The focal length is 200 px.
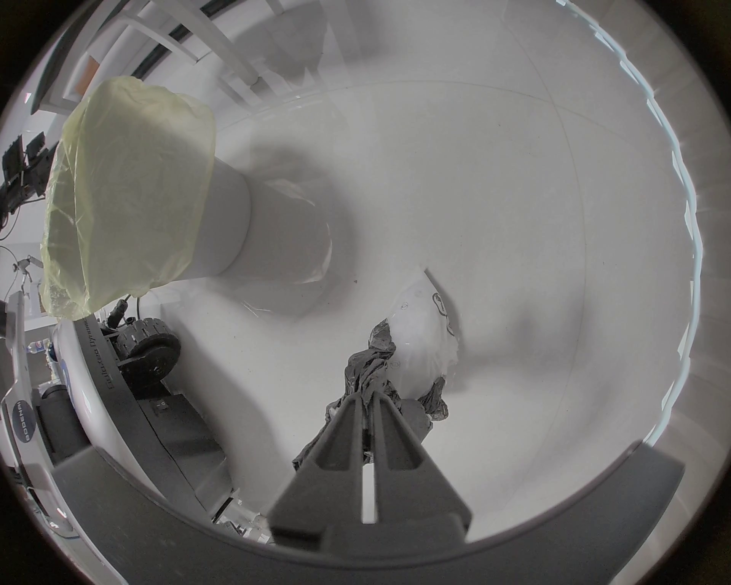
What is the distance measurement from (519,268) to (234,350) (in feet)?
1.402

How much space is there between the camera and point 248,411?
11.87 inches

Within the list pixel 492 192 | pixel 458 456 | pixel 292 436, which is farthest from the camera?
pixel 292 436

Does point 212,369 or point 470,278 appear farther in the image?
point 212,369

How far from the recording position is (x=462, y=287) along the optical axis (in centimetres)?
21.3

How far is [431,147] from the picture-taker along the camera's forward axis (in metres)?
0.198

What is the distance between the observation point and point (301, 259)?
0.245 meters

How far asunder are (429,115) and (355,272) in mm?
227

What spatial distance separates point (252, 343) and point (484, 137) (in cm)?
43.4

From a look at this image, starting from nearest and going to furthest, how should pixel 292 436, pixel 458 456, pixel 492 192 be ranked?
pixel 492 192
pixel 458 456
pixel 292 436

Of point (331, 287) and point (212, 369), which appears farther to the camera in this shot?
point (212, 369)

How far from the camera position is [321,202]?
23.1 cm

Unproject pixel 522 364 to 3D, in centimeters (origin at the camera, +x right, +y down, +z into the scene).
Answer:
(20.8, 9.3, 20.7)

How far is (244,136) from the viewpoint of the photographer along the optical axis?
241mm

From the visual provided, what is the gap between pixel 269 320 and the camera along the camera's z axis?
0.265 metres

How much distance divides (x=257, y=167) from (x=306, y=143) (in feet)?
0.276

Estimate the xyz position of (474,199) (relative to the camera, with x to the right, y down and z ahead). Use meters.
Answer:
(0.128, -0.109, 0.197)

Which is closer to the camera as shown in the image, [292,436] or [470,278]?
[470,278]

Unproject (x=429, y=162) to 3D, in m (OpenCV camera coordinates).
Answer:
(0.077, -0.155, 0.201)

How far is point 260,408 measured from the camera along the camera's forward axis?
0.293 meters

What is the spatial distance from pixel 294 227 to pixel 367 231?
98 millimetres

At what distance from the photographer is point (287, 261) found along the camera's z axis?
24.9 cm

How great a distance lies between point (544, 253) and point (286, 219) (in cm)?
33.3
